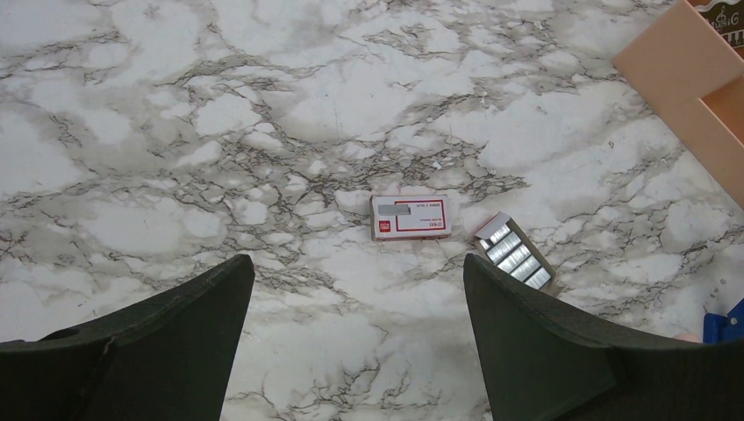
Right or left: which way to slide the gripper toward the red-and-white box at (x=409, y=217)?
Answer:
Right.
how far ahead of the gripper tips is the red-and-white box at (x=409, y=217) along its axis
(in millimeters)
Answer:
~128 millimetres.
